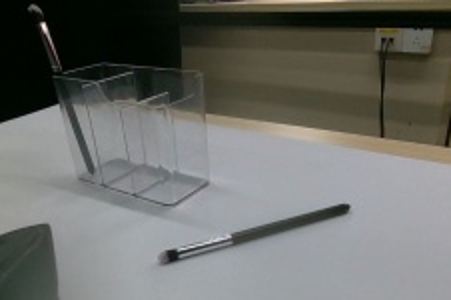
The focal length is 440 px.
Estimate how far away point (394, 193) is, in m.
0.36
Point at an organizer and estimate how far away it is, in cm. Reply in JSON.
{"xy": [134, 111], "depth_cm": 33.6}
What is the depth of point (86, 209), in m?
0.37
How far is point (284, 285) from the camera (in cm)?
26.8
